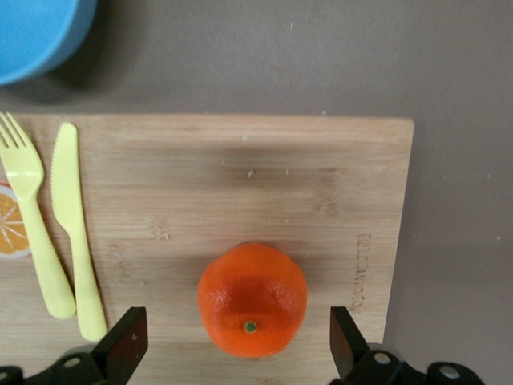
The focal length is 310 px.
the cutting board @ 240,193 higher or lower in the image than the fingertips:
higher
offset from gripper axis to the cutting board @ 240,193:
3mm left, 58mm up
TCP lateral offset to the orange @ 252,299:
6mm right
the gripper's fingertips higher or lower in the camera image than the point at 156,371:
higher
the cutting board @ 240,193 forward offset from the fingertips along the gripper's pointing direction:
66mm
